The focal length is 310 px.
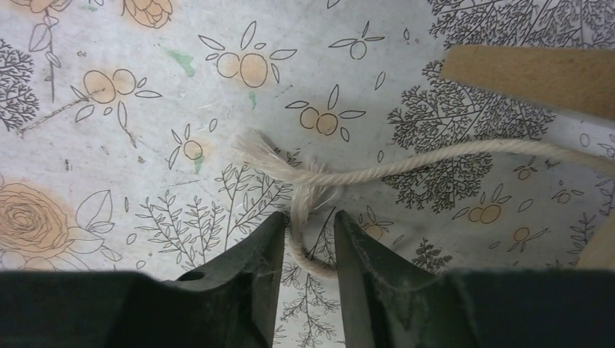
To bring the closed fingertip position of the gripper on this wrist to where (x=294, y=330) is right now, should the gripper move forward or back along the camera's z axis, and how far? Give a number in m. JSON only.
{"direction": "forward", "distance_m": 0.033}

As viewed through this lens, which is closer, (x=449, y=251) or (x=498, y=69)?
(x=498, y=69)

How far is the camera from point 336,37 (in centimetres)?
12.0

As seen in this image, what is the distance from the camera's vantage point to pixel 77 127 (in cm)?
12.8

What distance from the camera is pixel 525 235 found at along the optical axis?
16.4 cm

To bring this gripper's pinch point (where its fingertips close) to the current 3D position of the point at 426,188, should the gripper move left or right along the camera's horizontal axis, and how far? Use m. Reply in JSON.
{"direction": "right", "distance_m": 0.056}

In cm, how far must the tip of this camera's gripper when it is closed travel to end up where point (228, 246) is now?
4.4

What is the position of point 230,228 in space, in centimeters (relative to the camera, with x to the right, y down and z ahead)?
(-3.8, 2.5, 15.1)

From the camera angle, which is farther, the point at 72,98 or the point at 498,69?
the point at 72,98

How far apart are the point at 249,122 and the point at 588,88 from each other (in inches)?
4.20

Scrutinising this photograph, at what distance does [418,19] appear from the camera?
11.9cm

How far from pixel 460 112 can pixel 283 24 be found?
8.3cm

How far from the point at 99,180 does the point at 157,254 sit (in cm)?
4.4

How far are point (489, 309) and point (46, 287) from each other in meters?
0.045

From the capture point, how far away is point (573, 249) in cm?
17.0

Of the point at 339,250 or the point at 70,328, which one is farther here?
the point at 339,250

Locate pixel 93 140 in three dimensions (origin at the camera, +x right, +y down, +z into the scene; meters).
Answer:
(-0.091, -0.016, 0.130)

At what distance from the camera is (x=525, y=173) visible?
0.149 m

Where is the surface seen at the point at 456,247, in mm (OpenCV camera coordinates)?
(77, 37, 164)

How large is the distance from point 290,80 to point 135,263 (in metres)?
0.119

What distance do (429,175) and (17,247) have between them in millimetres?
199

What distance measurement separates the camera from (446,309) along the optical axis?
3.3 cm

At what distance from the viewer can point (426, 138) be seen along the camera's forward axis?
139 mm

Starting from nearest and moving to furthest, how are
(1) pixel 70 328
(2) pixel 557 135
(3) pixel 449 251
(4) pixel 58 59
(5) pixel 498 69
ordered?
1. (1) pixel 70 328
2. (5) pixel 498 69
3. (4) pixel 58 59
4. (2) pixel 557 135
5. (3) pixel 449 251

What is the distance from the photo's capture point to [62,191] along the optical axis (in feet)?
0.455

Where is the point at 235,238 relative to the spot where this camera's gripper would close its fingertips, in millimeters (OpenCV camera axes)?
(-36, 12, 5)

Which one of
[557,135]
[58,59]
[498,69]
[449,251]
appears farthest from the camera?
[449,251]
